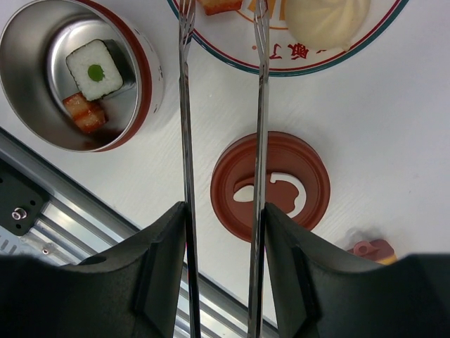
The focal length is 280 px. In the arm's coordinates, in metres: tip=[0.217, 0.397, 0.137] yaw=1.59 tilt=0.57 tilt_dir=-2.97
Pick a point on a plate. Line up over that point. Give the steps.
Plate: pixel (226, 34)
Spot straight below the gripper: (238, 156)
Offset right in the picture ≈ -0.010 m
Offset up in the picture ≈ 0.102 m
Picture right, in the arm's axes = (cos(yaw), sin(yaw)) = (cos(1.59), sin(1.59)) = (-0.019, 1.000)
Picture up, in the arm's axes = (-sin(yaw), cos(yaw)) = (-1.000, -0.019)
Move = offset right × picture right + offset up × picture up = -0.010 × (-0.019, 1.000) + 0.102 × (-1.000, -0.019) = (-0.102, -0.012) m
Goal = tip + move = (0.217, 0.397) + (-0.102, -0.012) = (0.115, 0.385) m
Length of the move = √((-0.102)² + (-0.012)²) = 0.103 m
Lined up before moving (within 0.02 m)? 0.103 ≥ 0.02, so no
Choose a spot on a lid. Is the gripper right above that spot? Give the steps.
Lid: pixel (297, 186)
Spot straight below the gripper: (238, 156)
Offset right in the picture ≈ 0.055 m
Offset up in the picture ≈ -0.029 m
Picture right, in the arm's axes = (cos(yaw), sin(yaw)) = (cos(1.59), sin(1.59)) = (-0.019, 1.000)
Picture up, in the arm's axes = (-sin(yaw), cos(yaw)) = (-1.000, -0.019)
Move = offset right × picture right + offset up × picture up = 0.055 × (-0.019, 1.000) + (-0.029) × (-1.000, -0.019) = (0.028, 0.056) m
Goal = tip + move = (0.217, 0.397) + (0.028, 0.056) = (0.245, 0.453) m
Length of the move = √(0.028² + 0.056²) = 0.063 m
Lined up (within 0.02 m)? 0.063 ≥ 0.02, so no
